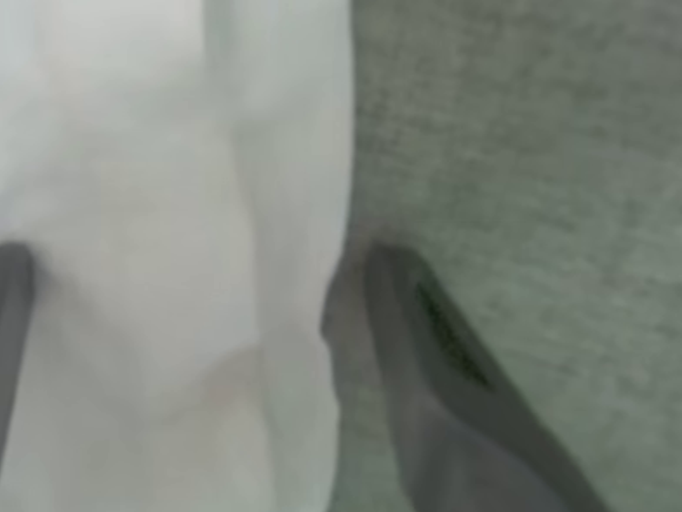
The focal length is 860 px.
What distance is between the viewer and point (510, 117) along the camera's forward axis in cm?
10.6

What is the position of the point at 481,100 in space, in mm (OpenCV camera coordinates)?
(16, -19, 105)

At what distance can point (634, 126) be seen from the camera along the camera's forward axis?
0.351 ft

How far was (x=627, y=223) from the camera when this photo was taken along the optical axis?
0.110 m

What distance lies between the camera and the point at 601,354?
0.115 m

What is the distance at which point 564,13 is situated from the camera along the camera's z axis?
0.338 feet

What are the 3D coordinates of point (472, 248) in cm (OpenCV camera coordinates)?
(1.6, -0.1, 11.0)

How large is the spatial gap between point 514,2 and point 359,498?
69mm

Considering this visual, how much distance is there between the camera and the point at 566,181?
0.108 m

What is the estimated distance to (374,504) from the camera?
4.83 inches

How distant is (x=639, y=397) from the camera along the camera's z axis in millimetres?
117

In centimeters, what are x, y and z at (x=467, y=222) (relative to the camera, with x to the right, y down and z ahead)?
(1.5, -0.4, 10.9)

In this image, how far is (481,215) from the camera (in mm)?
109
